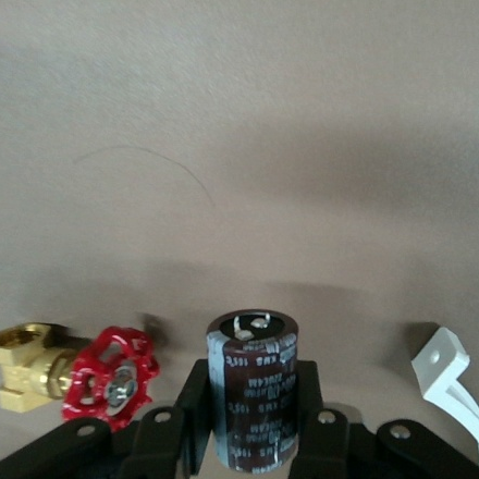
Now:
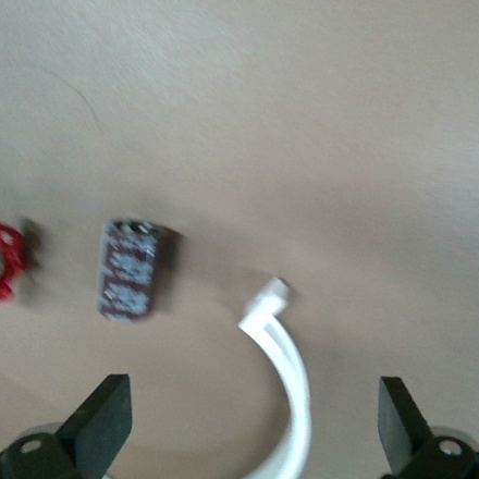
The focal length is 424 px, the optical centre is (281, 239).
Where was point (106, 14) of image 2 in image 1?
[198, 71]
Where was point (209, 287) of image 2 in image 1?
[361, 351]
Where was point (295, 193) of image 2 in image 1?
[448, 228]
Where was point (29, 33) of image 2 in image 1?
[116, 111]
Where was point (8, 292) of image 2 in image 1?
[145, 399]
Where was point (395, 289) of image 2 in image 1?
out of view
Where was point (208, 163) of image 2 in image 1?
[341, 214]
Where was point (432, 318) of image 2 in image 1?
out of view
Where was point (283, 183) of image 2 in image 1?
[433, 219]
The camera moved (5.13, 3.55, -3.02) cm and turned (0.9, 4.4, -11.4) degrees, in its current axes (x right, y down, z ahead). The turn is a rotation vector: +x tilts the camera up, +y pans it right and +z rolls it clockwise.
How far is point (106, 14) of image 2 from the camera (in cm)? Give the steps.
Match in image 1: (198, 71)
Lens distortion: small
Corrected for the turn = (198, 71) rotated by (-0.9, -4.4, 11.4) degrees = (199, 60)
Shift in x = 199 − 106 = 93 px
Pixels from centre = 199 − 281 = -82 px
Depth = (focal length × move right − pixels from centre × move ahead) ÷ shift = (424 × 5.13 − (-82) × (-3.02)) ÷ 93 = (2175.12 − 247.64) ÷ 93 = 1927.48 ÷ 93 = 20.7 cm
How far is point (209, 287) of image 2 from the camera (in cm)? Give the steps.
Match in image 1: (361, 351)
Lens distortion: small
Corrected for the turn = (361, 351) rotated by (-0.9, -4.4, 11.4) degrees = (304, 367)
Shift in x = 304 − 209 = 95 px
Pixels from centre = 304 − 281 = 23 px
Depth = (focal length × move right − pixels from centre × move ahead) ÷ shift = (424 × 5.13 − 23 × (-3.02)) ÷ 95 = (2175.12 − (-69.46)) ÷ 95 = 2244.58 ÷ 95 = 23.6 cm
